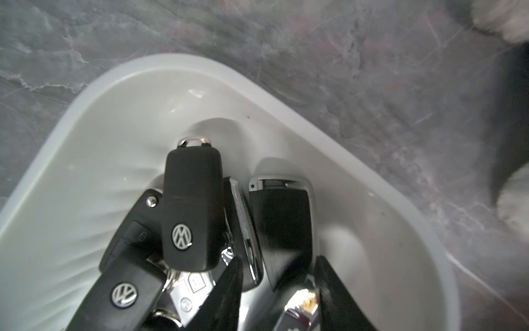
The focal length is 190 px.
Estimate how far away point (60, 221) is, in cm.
8.6
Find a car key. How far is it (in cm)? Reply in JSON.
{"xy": [193, 224], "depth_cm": 10.0}
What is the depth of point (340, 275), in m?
0.127
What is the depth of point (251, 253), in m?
0.110
